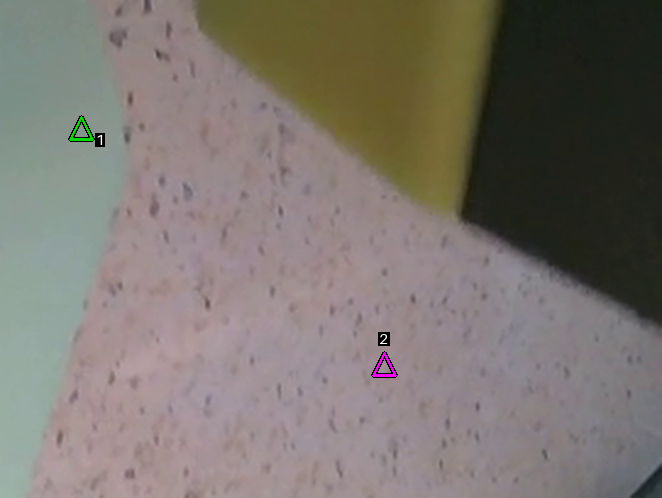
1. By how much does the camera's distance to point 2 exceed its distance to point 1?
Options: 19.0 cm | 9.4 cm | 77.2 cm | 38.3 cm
9.4 cm
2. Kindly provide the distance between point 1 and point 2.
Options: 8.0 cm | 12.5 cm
12.5 cm
